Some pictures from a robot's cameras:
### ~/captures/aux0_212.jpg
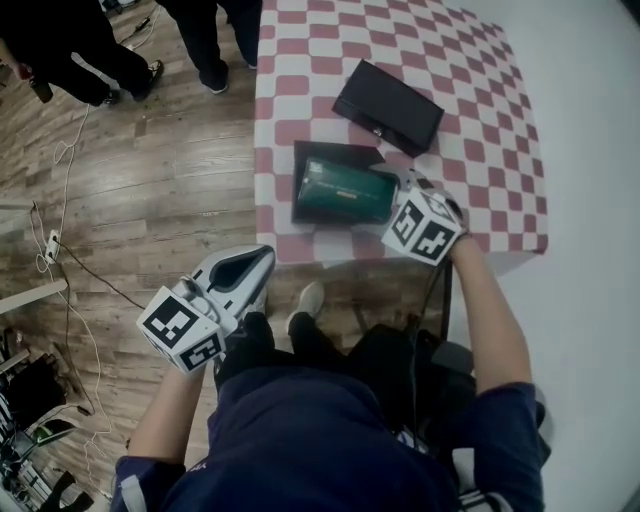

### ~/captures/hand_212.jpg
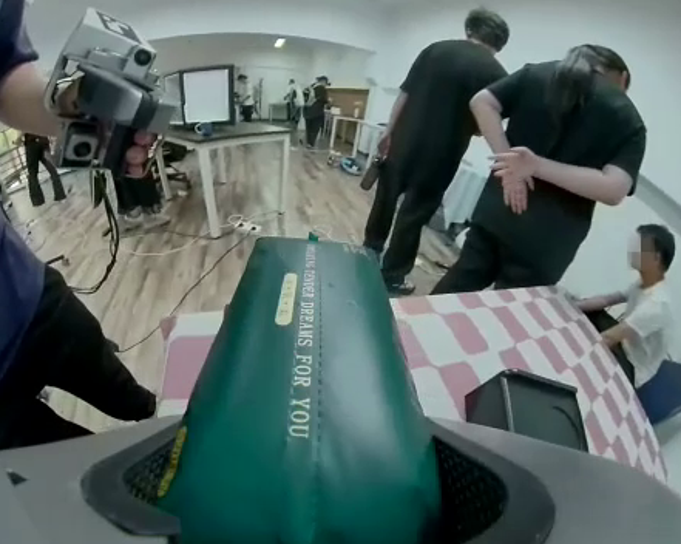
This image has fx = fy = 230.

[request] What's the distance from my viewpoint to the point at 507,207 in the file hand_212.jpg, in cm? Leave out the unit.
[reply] 69.5
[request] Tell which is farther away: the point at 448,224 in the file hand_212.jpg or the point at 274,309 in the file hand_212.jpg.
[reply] point at 448,224 in the file hand_212.jpg
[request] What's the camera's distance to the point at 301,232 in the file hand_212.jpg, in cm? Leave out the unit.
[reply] 195.5
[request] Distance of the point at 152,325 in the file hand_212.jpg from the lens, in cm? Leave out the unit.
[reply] 98.9
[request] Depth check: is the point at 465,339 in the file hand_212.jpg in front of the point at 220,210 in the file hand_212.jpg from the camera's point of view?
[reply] Yes.
